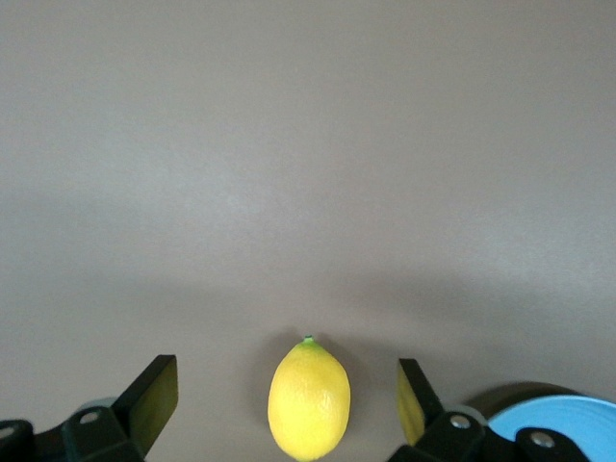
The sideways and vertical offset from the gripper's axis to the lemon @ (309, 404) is 1 centimetre right and 7 centimetres down.
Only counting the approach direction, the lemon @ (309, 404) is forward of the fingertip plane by 10 centimetres.
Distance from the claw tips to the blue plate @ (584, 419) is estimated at 28 centimetres.
